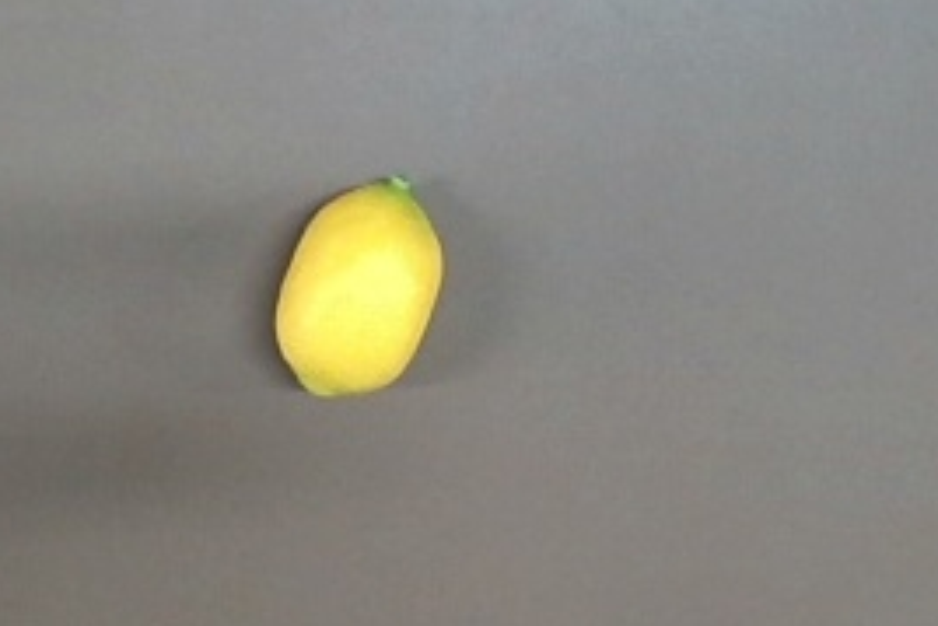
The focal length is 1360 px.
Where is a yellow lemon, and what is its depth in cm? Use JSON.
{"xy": [358, 295], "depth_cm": 53.1}
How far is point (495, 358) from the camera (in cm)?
59.2
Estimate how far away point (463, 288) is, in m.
0.59
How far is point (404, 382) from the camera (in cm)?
59.4
